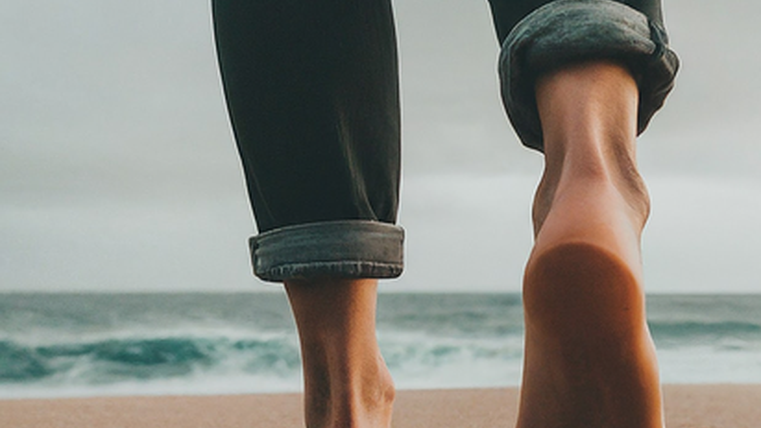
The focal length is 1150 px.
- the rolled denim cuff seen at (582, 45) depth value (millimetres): 801
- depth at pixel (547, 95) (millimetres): 824
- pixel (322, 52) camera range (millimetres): 920
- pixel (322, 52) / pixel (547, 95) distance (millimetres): 205
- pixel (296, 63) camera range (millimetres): 915
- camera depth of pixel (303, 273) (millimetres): 934
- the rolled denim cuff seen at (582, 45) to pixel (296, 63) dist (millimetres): 246
